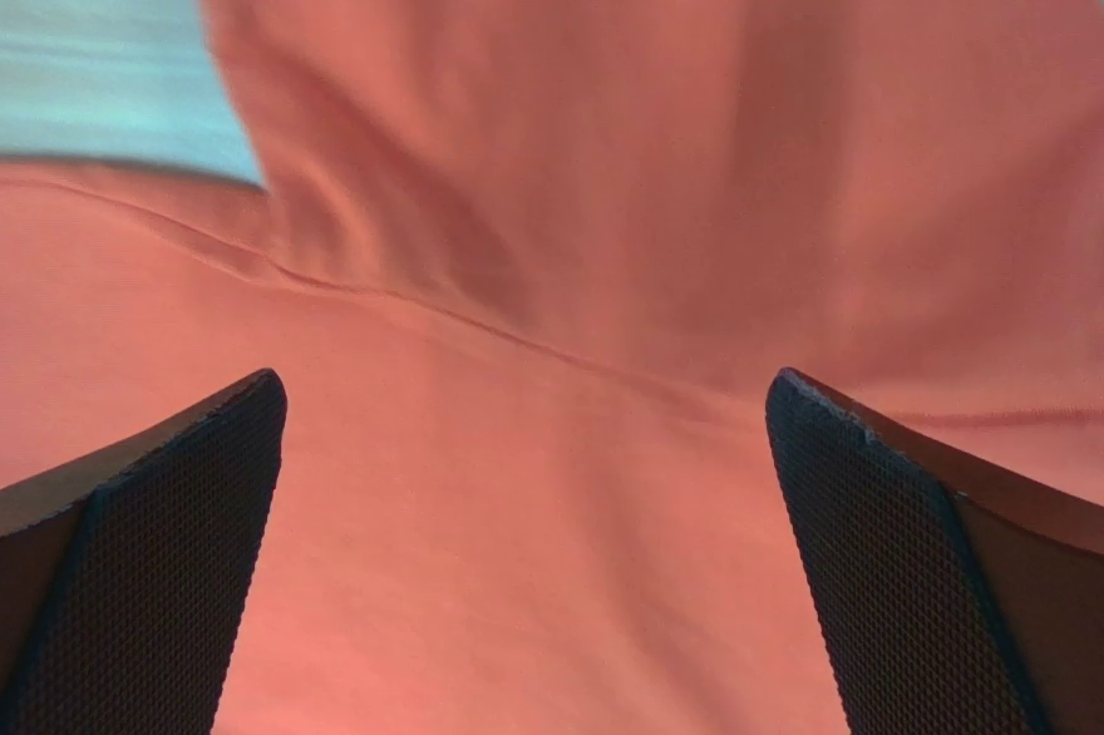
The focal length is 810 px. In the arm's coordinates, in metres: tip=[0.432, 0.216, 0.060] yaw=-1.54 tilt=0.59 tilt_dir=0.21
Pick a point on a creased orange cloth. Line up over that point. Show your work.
Creased orange cloth: pixel (685, 90)
Where the gripper would land: (552, 302)
Error right in the image ~ 0.027 m
Error up in the image ~ 0.048 m
Image right, in the arm's axes = (cos(yaw), sin(yaw)) = (cos(-1.54), sin(-1.54)) = (0.031, -1.000)
Image up, in the arm's axes = (-sin(yaw), cos(yaw)) = (1.000, 0.031)
Move = error right * image right + error up * image up = 0.027 * (0.031, -1.000) + 0.048 * (1.000, 0.031) = (0.049, -0.026) m
New position = tip + move = (0.432, 0.216) + (0.049, -0.026) = (0.481, 0.190) m
Length of the move = sqrt(0.049**2 + (-0.026)**2) = 0.055 m
Lined up already (within 0.02 m)? 0.055 >= 0.02, so no
